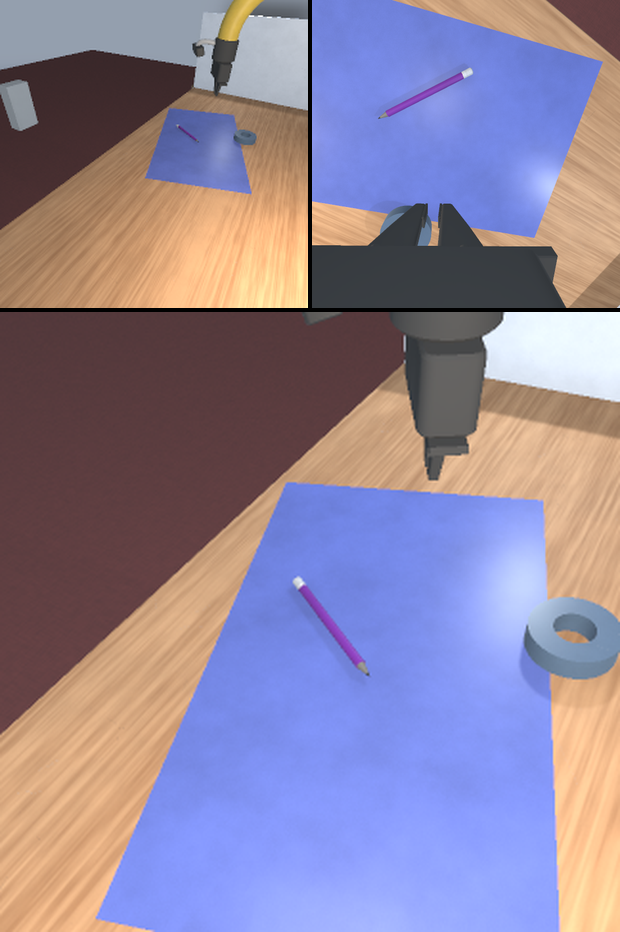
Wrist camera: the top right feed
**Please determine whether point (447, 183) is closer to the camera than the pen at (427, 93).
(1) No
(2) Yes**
(1) No

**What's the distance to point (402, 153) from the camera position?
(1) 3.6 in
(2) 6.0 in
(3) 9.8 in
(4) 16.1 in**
(3) 9.8 in

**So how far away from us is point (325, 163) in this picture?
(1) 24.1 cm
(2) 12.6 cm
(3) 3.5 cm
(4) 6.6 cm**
(1) 24.1 cm

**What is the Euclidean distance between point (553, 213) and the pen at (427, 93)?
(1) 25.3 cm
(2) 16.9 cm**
(1) 25.3 cm

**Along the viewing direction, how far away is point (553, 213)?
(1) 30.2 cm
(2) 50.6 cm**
(1) 30.2 cm

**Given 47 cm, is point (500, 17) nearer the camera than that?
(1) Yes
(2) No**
(1) Yes

